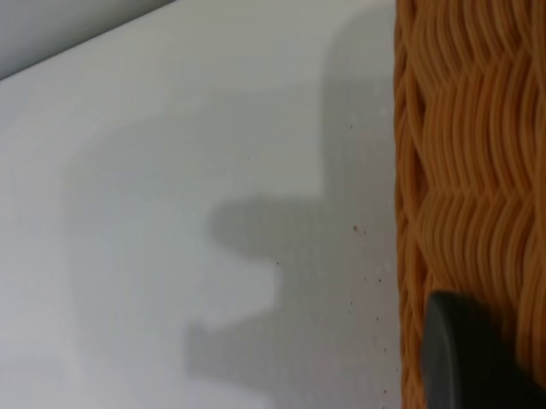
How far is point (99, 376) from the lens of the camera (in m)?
0.28

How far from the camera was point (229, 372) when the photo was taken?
0.27 meters

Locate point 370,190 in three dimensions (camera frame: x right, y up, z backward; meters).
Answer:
(0.050, 0.011, -0.283)

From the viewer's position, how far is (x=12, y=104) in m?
0.30

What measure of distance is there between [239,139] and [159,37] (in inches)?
3.02

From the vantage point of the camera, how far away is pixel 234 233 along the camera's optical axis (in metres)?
0.28

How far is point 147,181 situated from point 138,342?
87 mm

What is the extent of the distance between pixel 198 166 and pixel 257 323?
0.301ft

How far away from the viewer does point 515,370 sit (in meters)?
0.10

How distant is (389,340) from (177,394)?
0.11 metres

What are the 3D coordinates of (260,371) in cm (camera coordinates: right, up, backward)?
(-0.9, -8.4, -27.2)

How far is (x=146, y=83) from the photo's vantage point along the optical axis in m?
0.30

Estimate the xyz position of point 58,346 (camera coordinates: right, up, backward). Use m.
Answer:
(-0.116, -0.072, -0.279)

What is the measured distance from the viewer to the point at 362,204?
0.927 feet

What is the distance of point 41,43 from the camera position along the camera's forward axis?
306 millimetres

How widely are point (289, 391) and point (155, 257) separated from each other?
10.0 centimetres

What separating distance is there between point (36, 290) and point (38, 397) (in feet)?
0.18

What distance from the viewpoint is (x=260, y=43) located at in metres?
0.30
